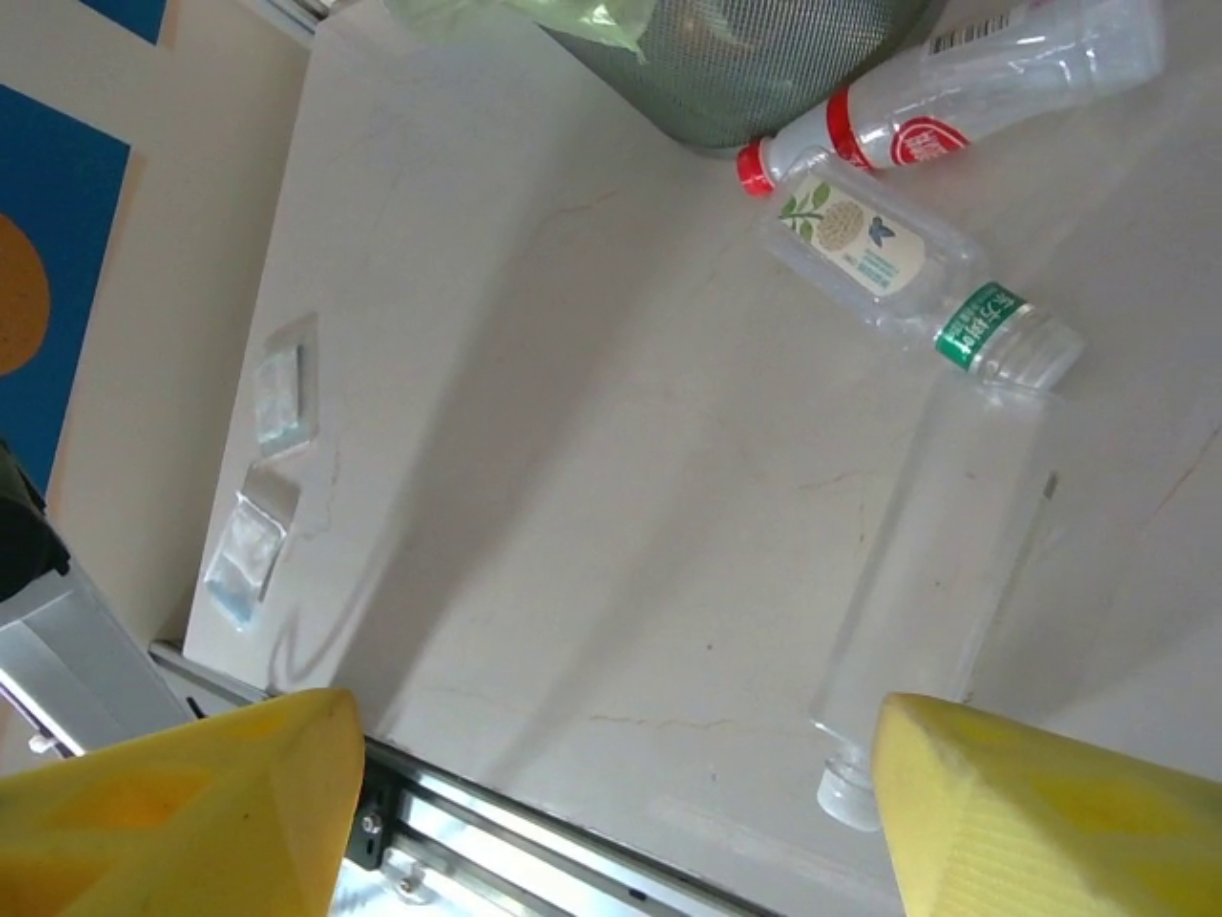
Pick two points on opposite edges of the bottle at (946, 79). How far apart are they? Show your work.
Actual span ≈ 5.2 cm
Edge pixels: (932, 40), (969, 144)
Apparent span = √((969 − 932)² + (144 − 40)²) = 110 px
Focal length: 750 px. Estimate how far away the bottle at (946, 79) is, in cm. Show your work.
Distance = focal length × actual span ÷ apparent span = 750 × 5.2 ÷ 110 = 35.5 cm
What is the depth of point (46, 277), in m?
0.691
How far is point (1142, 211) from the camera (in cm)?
34.3
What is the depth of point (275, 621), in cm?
67.0
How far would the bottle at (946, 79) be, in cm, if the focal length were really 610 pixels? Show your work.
Distance = focal length × actual span ÷ apparent span = 610 × 5.2 ÷ 110 = 28.8 cm
